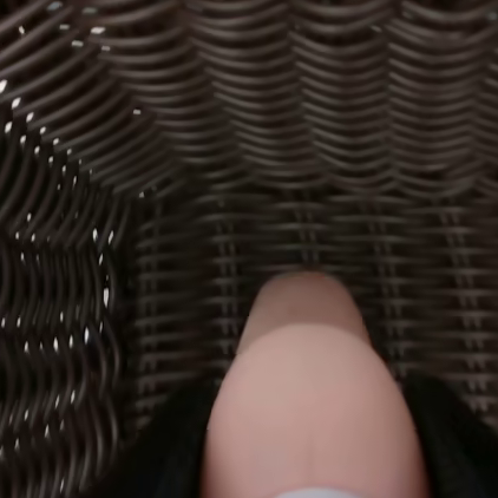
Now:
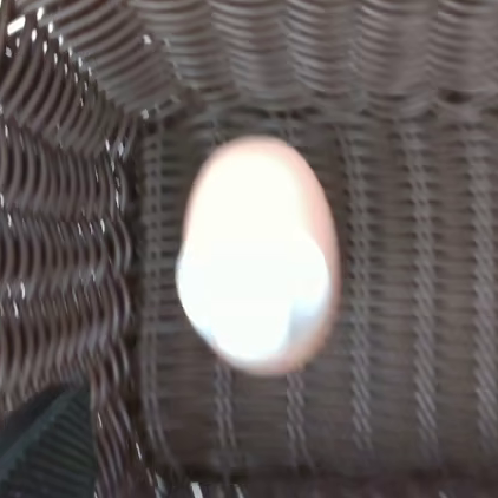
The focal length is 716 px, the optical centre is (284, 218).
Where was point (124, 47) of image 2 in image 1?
[109, 122]
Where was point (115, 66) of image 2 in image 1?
[98, 144]
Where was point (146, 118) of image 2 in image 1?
[141, 198]
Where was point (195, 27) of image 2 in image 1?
[192, 98]
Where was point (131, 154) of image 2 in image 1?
[123, 242]
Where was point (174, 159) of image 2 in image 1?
[173, 249]
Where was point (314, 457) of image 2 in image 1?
out of view
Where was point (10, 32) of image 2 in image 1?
out of view
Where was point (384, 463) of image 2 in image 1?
out of view
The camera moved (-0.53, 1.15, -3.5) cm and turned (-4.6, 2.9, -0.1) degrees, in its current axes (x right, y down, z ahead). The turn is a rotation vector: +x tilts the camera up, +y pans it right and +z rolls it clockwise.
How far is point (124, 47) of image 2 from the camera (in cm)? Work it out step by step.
In image 1: (109, 122)
Lens distortion: small
With the camera's turn undone = (109, 122) rotated by (4.6, -2.9, 0.1) degrees = (67, 61)
Shift in x = 67 - 124 = -57 px
Pixels from centre = 67 - 284 = -217 px
Depth = (focal length * move right - pixels from centre * move ahead) / shift = (716 * (-0.53) - (-217) * (-3.5)) / (-57) = (-379.48 - 759.5) / (-57) = -1138.98 / (-57) = 20.0 cm
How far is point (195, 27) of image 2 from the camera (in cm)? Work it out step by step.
In image 1: (192, 98)
Lens distortion: small
With the camera's turn undone = (192, 98) rotated by (4.6, -2.9, 0.1) degrees = (153, 37)
Shift in x = 153 - 195 = -42 px
Pixels from centre = 153 - 284 = -131 px
Depth = (focal length * move right - pixels from centre * move ahead) / shift = (716 * (-0.53) - (-131) * (-3.5)) / (-42) = (-379.48 - 458.5) / (-42) = -837.98 / (-42) = 20.0 cm
